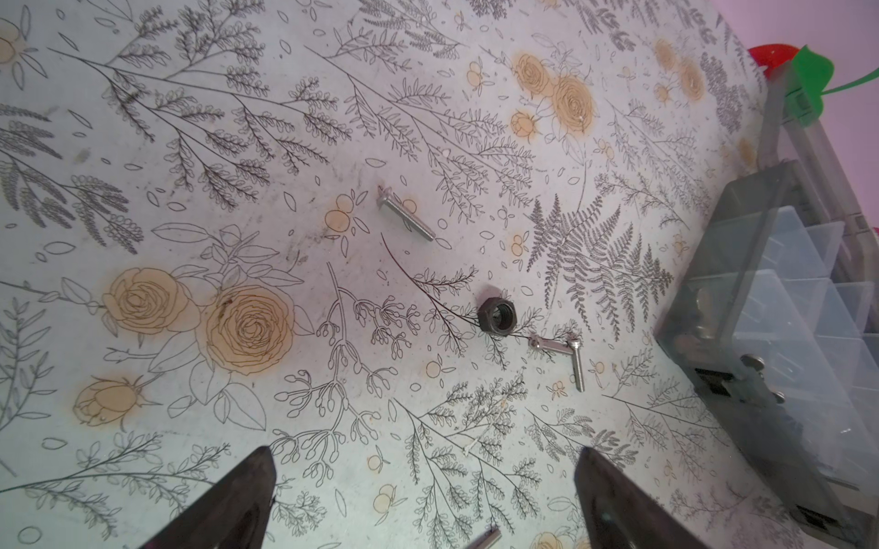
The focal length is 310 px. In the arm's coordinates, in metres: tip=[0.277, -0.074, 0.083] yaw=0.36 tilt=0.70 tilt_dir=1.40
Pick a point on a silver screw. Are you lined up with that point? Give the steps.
Silver screw: at (386, 195)
Spot straight below the gripper: (374, 402)
Offset right in the picture ≈ 0.002 m
Offset up in the picture ≈ 0.104 m
Picture right, in the arm's axes = (cos(yaw), sin(yaw)) = (cos(0.36), sin(0.36)) = (0.936, 0.352)
Picture up, in the arm's axes = (-sin(yaw), cos(yaw)) = (-0.352, 0.936)
Move = offset right × picture right + offset up × picture up = 0.002 × (0.936, 0.352) + 0.104 × (-0.352, 0.936) = (-0.035, 0.098) m
New position = tip + move = (0.277, -0.074) + (-0.035, 0.098) = (0.242, 0.024) m
Length of the move = √((-0.035)² + 0.098²) = 0.104 m
Lined up (within 0.02 m)? 0.104 ≥ 0.02, so no
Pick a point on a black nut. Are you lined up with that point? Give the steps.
Black nut: at (496, 315)
Spot straight below the gripper: (374, 402)
Offset right in the picture ≈ 0.074 m
Offset up in the picture ≈ 0.044 m
Picture right, in the arm's axes = (cos(yaw), sin(yaw)) = (cos(0.36), sin(0.36)) = (0.936, 0.352)
Picture up, in the arm's axes = (-sin(yaw), cos(yaw)) = (-0.352, 0.936)
Move = offset right × picture right + offset up × picture up = 0.074 × (0.936, 0.352) + 0.044 × (-0.352, 0.936) = (0.054, 0.067) m
New position = tip + move = (0.277, -0.074) + (0.054, 0.067) = (0.331, -0.007) m
Length of the move = √(0.054² + 0.067²) = 0.086 m
Lined up (within 0.02 m)? 0.086 ≥ 0.02, so no
